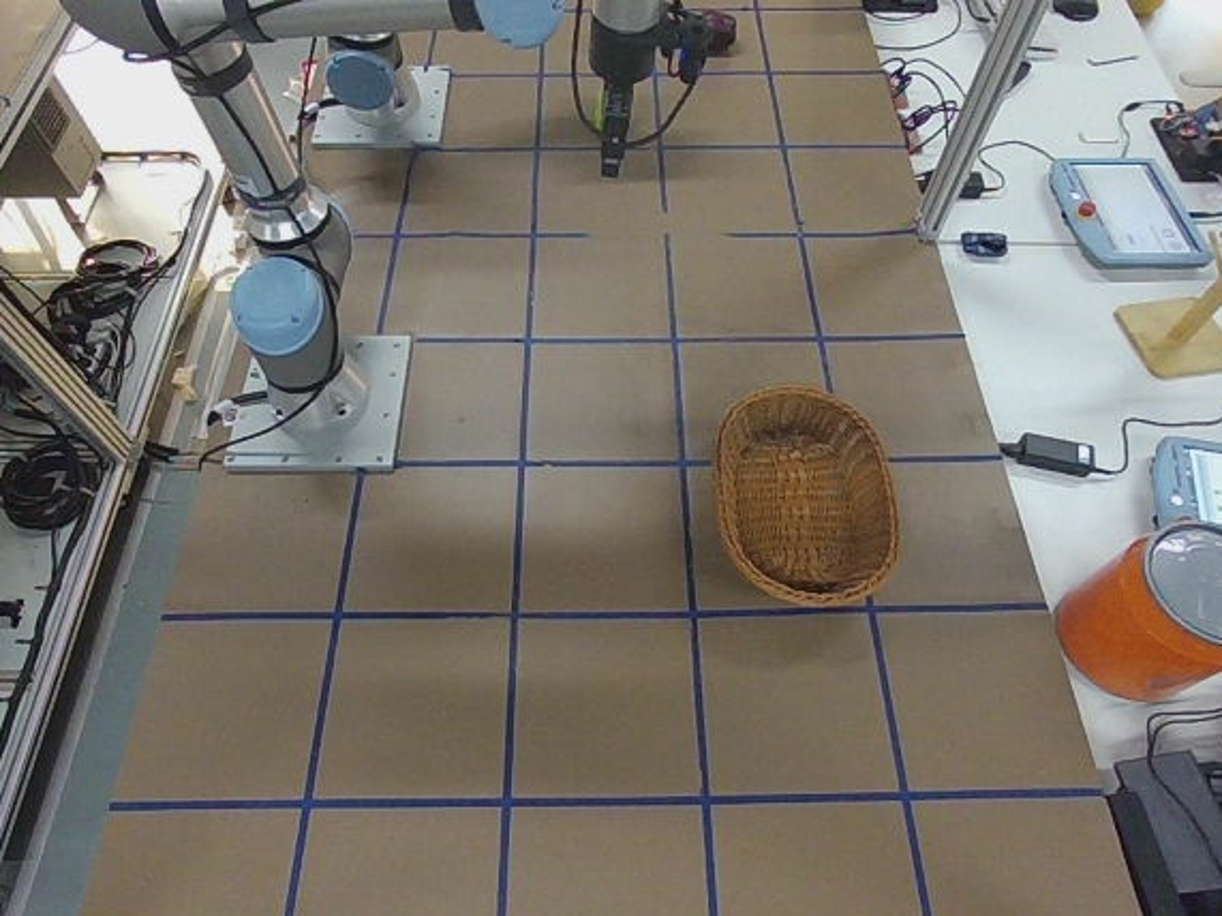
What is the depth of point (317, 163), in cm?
151.9
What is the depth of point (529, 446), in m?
1.20
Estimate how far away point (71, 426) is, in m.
1.89
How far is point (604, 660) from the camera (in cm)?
103.3
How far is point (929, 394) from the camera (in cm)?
123.7
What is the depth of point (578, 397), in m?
1.25
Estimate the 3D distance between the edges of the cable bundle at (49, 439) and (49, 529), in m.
0.23
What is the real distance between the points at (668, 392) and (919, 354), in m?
0.41
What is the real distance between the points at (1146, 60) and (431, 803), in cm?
218.1
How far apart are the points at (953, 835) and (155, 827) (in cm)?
94.0
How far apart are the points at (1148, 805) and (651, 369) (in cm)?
87.5
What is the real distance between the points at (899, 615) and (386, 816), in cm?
70.3
